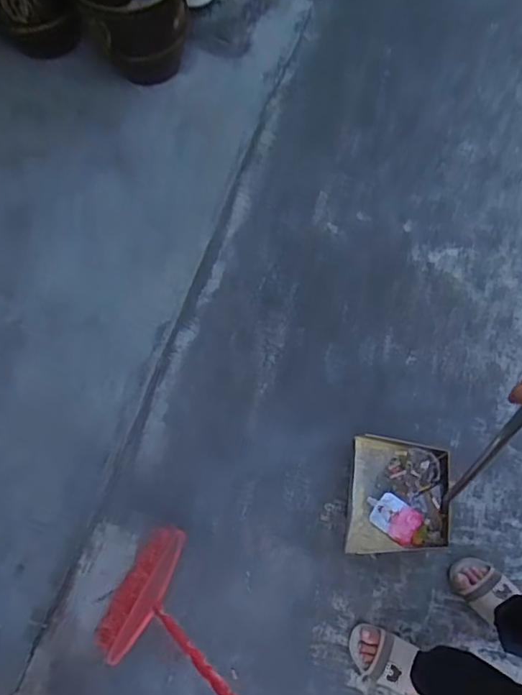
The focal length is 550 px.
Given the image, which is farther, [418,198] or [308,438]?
[418,198]

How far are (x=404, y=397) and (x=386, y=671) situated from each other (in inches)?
25.07

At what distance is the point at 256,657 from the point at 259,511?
1.043ft

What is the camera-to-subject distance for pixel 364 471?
4.105ft

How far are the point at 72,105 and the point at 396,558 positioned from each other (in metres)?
1.465

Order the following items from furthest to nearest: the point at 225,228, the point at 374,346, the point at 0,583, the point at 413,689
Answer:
the point at 225,228
the point at 374,346
the point at 0,583
the point at 413,689

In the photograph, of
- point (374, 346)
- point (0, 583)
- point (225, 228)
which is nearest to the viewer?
point (0, 583)

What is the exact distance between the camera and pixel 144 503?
1.245 m

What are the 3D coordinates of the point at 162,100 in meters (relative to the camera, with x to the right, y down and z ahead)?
(-0.260, -0.664, 1.646)

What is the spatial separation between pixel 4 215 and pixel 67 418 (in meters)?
0.632

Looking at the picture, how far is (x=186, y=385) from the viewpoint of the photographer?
1397 mm

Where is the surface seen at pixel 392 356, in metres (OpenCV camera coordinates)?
(0.342, 0.026, 1.412)

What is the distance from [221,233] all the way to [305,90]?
492 millimetres

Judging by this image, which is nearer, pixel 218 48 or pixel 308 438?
pixel 308 438

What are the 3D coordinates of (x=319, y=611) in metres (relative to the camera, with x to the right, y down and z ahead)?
(0.130, 0.592, 1.171)

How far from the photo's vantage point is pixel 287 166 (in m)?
1.626

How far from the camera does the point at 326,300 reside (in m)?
1.475

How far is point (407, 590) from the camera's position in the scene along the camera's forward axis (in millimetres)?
1177

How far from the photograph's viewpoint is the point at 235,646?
1.142 m

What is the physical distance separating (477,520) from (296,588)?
1.481ft

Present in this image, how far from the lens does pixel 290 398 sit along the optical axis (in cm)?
138.9

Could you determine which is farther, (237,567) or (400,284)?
(400,284)

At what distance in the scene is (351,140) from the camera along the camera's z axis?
174.5 centimetres
